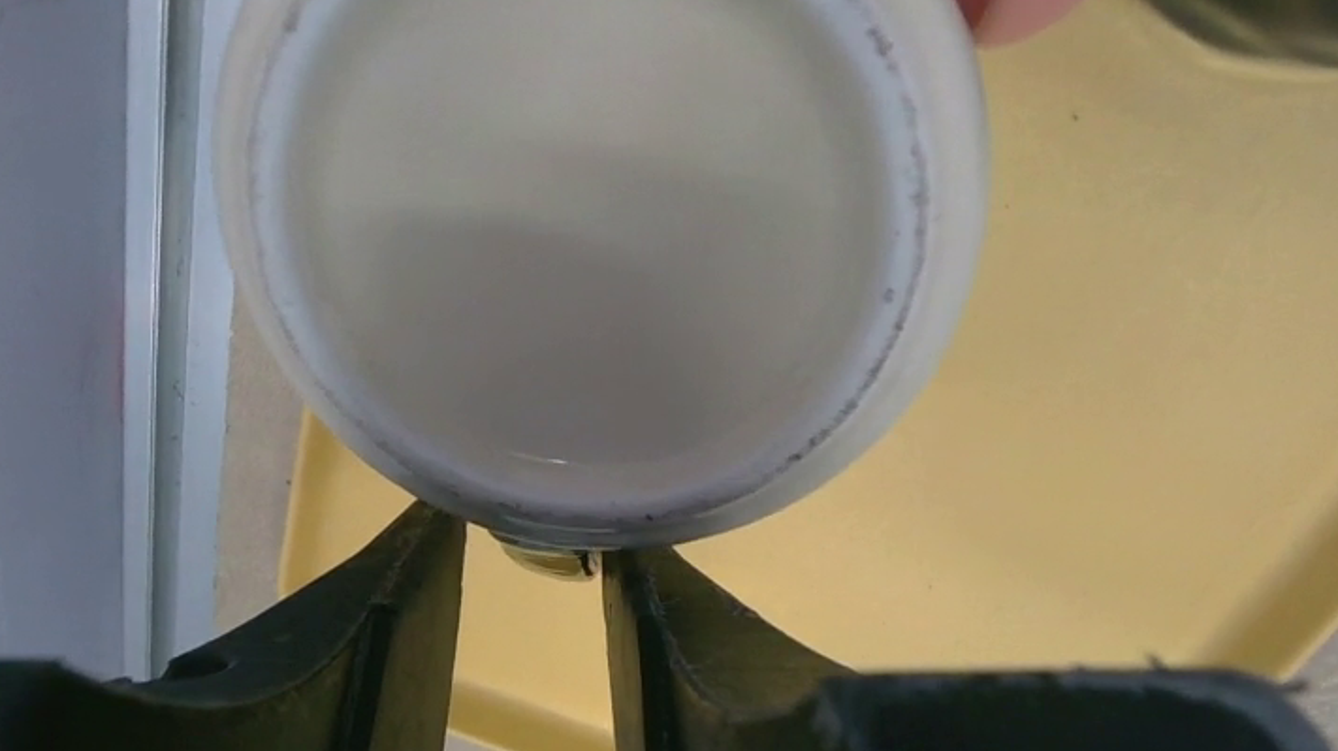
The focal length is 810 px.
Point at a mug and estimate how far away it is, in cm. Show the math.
Pixel: (605, 134)
Edges: (223, 228), (983, 228)
Apparent span = 983 − 223 = 760 px
Actual span ≈ 8.3 cm
Distance = focal length × actual span / apparent span = 810 × 8.3 / 760 = 8.8 cm
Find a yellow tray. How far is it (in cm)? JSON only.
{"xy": [1098, 514], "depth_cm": 17.5}
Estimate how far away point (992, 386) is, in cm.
16.7
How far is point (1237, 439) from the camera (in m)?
0.16
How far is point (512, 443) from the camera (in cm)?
9.9
